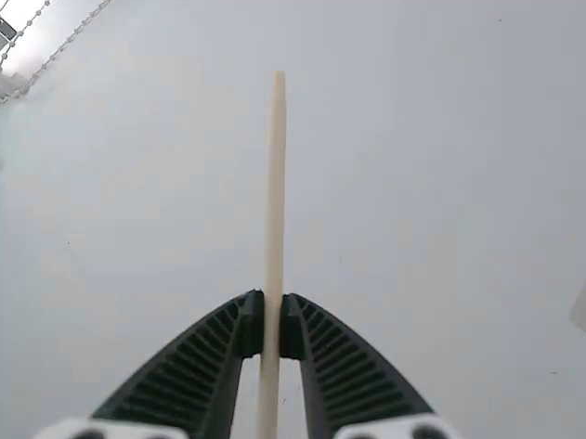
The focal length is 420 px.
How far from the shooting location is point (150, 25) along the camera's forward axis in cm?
39.1

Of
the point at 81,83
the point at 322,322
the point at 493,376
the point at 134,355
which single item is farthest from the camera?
the point at 81,83

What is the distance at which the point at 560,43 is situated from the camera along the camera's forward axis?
34.1 centimetres

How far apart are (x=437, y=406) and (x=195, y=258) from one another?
0.203 m

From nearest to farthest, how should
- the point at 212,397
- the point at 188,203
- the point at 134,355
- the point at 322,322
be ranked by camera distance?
the point at 212,397, the point at 322,322, the point at 134,355, the point at 188,203

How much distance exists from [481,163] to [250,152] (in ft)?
0.602

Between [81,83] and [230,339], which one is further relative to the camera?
[81,83]

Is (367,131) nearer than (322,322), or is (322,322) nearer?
(322,322)

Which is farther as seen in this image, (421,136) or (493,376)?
(421,136)

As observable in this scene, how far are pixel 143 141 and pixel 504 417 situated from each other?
1.122 feet

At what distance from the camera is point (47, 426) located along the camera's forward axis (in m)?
0.302

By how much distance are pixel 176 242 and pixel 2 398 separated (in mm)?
168

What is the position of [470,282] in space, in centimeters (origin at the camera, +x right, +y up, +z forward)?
(12.8, -4.6, 30.0)

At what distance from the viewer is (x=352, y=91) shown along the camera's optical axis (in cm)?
35.2

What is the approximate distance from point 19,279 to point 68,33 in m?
0.227

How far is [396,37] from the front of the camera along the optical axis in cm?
36.0

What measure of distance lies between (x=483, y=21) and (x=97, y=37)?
346mm

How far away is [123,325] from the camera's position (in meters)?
0.317

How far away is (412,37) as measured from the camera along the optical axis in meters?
0.358

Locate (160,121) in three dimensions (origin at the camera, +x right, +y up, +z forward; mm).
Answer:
(-114, 84, 362)

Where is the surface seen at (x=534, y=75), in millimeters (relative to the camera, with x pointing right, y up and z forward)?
(196, 117, 337)

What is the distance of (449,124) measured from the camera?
13.17 inches

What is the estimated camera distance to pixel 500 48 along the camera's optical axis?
34.6 cm
